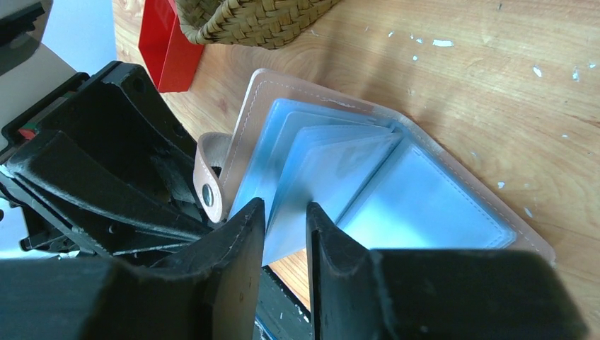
the red block forward distance from tips along the approach axis	16.8 cm
the basket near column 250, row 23 from gripper fingertips	9.6 cm
left or right from the gripper to the red block	left
